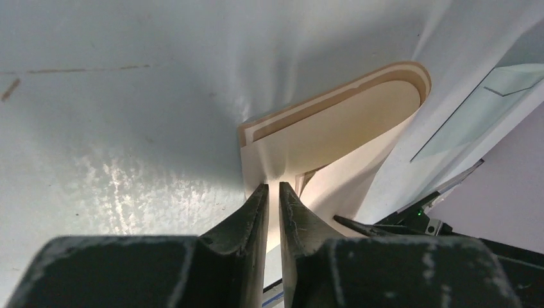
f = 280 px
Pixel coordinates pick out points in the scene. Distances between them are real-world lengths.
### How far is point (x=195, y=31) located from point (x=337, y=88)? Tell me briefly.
~73 millimeters

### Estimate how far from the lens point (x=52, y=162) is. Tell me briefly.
Close to 77 millimeters.

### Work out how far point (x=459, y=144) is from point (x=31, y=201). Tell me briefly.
About 438 millimeters apart.

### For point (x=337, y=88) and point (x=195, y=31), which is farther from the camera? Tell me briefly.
Point (x=337, y=88) is deeper.

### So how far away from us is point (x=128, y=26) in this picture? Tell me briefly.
Looks like 63 millimeters.

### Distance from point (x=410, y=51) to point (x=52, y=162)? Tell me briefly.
Just about 154 millimeters.

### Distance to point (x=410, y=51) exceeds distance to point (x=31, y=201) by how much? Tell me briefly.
56 millimeters farther.

